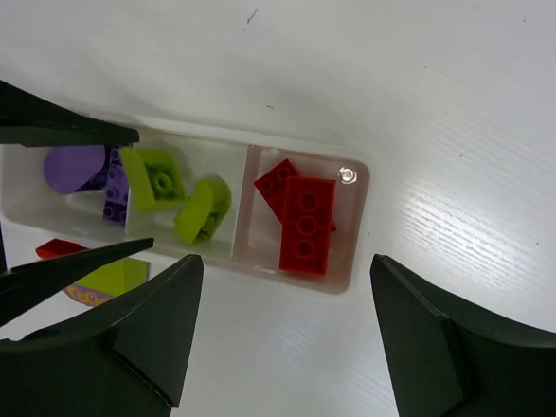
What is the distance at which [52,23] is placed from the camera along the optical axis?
0.329 m

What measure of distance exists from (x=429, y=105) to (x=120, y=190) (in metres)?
0.247

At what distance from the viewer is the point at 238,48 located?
294 millimetres

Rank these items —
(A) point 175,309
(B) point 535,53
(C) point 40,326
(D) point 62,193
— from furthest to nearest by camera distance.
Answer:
1. (C) point 40,326
2. (D) point 62,193
3. (B) point 535,53
4. (A) point 175,309

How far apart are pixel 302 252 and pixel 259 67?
0.488 ft

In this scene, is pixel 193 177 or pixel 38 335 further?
pixel 193 177

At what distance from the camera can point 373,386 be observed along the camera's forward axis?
298 millimetres

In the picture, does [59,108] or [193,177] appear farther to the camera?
[193,177]

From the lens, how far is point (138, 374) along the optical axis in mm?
87

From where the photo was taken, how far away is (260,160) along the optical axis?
0.941ft

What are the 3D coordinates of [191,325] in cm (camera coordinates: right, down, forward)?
(-3.0, 4.1, 13.2)

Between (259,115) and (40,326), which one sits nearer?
(259,115)

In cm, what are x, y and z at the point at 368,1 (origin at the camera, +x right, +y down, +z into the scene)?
(6.6, -15.1, 26.8)

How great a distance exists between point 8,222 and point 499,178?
1.209 feet

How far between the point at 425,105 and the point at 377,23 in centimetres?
7.0

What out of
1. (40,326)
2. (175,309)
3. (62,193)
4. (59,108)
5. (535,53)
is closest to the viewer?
(175,309)

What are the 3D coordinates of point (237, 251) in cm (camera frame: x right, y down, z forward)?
(-3.0, 3.2, 28.1)

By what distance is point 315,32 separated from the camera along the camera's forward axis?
279 mm

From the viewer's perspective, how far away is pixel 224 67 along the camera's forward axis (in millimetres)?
298

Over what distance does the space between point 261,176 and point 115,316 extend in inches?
7.78

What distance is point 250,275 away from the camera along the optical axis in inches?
9.82

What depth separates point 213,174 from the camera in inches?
12.07

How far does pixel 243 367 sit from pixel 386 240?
165 mm
